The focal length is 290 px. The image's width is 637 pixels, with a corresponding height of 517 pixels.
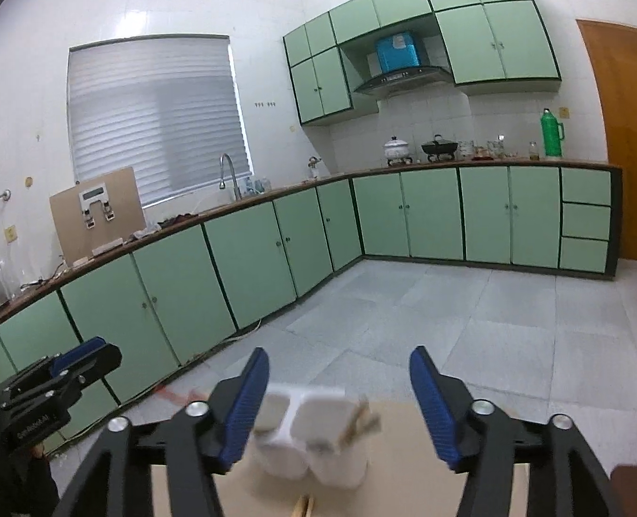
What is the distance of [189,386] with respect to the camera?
1302 mm

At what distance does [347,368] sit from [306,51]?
2.71 metres

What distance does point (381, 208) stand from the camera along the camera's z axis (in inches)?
90.64

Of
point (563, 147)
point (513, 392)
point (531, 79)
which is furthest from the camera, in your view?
point (563, 147)

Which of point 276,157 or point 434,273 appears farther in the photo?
point 276,157

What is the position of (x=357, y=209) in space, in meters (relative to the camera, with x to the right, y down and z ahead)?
(0.333, -0.429, 2.462)

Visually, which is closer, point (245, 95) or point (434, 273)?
point (434, 273)

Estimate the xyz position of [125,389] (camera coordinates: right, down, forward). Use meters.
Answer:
(-1.032, 0.659, 1.148)

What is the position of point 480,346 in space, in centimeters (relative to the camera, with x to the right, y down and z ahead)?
(73.6, 39.8, 112.5)

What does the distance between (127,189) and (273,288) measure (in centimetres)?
110.3

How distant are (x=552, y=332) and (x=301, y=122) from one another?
2.69m

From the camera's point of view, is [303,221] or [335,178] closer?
[303,221]

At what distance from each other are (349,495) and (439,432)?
0.966 ft

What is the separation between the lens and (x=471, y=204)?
176.8 centimetres

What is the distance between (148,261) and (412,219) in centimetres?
182.9

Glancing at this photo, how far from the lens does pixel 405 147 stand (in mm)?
2195

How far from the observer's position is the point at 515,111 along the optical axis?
167.9 cm

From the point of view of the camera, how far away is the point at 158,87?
1.62 m

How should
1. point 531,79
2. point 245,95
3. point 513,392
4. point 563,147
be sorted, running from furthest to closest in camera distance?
point 245,95 > point 563,147 > point 531,79 > point 513,392

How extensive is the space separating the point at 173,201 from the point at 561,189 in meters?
2.58

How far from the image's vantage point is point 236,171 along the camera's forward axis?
2.20 metres

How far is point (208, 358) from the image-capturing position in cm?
154.1

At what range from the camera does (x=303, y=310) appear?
74.52 inches
